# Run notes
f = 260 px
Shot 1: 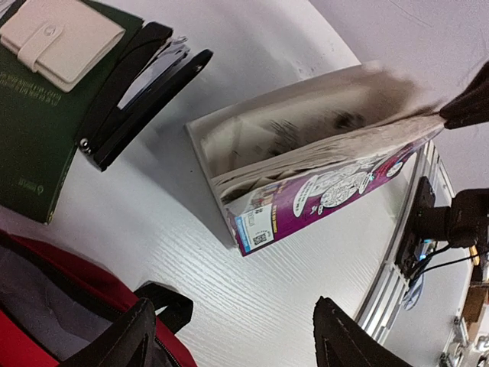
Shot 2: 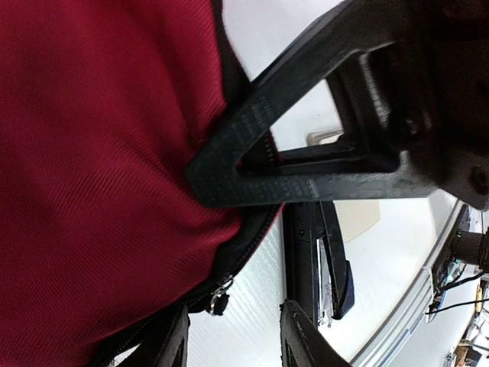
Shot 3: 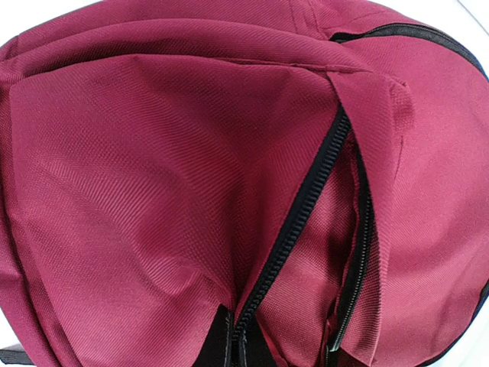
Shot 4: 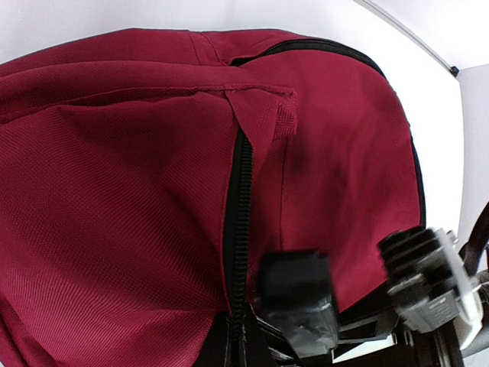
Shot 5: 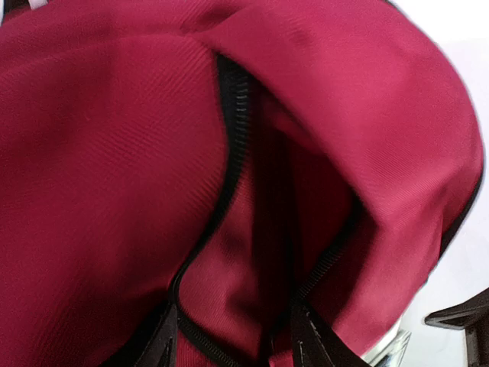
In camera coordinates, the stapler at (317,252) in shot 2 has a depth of 21.4 centimeters.
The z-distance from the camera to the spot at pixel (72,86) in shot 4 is 13.9 centimeters.
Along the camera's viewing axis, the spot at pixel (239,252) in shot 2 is 8.7 centimeters out.
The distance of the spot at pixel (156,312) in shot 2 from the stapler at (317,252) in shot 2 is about 16.7 centimeters.
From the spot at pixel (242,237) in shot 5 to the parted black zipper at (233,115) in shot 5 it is 4.7 centimeters.
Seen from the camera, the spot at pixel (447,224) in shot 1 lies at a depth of 32.9 centimeters.
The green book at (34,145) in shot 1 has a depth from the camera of 16.7 centimeters.
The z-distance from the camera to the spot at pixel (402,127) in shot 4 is 20.7 centimeters.
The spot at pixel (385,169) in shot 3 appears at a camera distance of 10.3 centimeters.
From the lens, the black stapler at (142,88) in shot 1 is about 20.7 centimeters away.
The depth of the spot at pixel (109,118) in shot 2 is 8.6 centimeters.
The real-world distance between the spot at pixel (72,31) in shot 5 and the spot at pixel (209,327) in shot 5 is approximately 12.6 centimeters.
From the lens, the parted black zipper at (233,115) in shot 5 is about 8.8 centimeters away.
